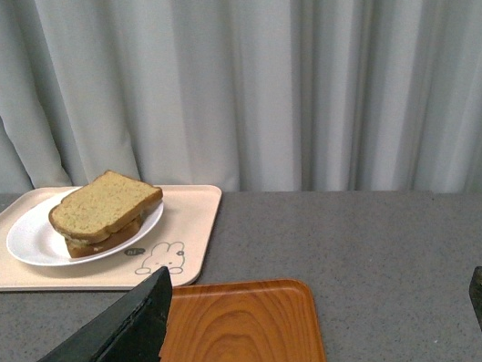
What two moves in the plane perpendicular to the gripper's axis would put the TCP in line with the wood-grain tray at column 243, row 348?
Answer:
Move the gripper 2.1 inches left and 11.1 inches down.
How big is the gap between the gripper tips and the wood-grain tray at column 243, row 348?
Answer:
That's about 13.5 inches.
